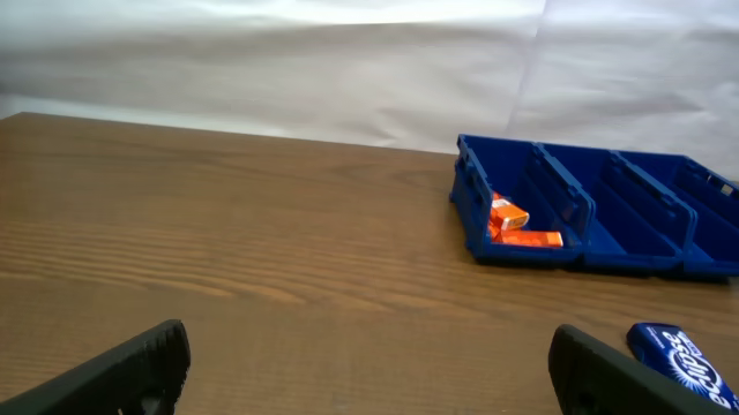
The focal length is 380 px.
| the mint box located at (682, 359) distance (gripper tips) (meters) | 0.302 |
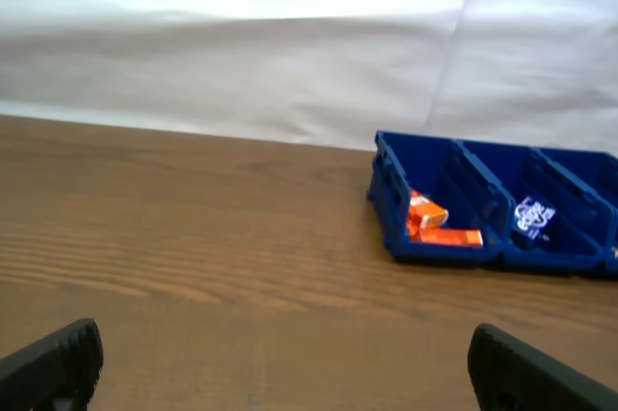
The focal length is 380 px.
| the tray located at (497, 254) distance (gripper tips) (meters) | 0.333 |
